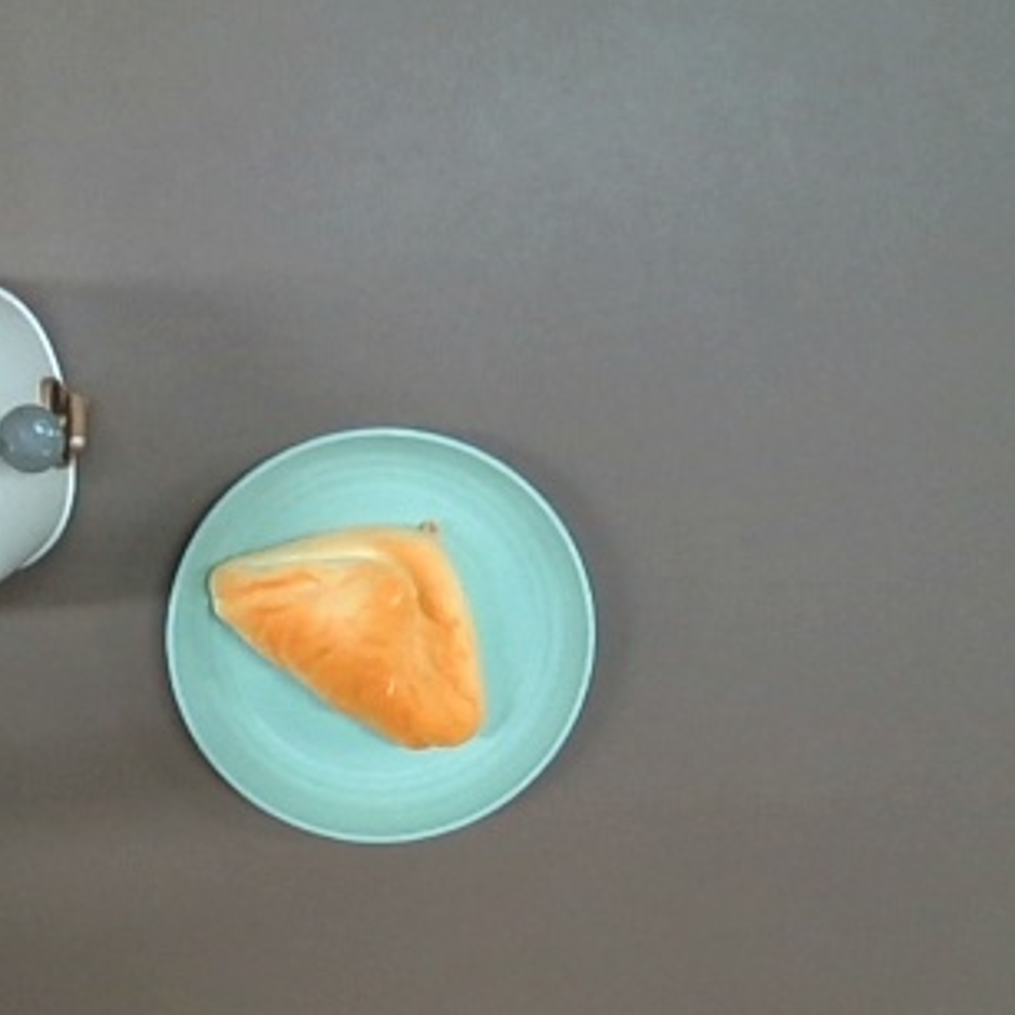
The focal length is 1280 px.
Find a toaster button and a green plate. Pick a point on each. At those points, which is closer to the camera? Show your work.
Toaster button: pixel (34, 434), depth ≈ 45.1 cm
Green plate: pixel (537, 712), depth ≈ 61.2 cm
Compare the depths: 45.1 < 61.2
Closer: toaster button
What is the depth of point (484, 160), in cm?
55.8
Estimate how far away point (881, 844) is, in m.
0.642
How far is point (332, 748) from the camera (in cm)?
62.0
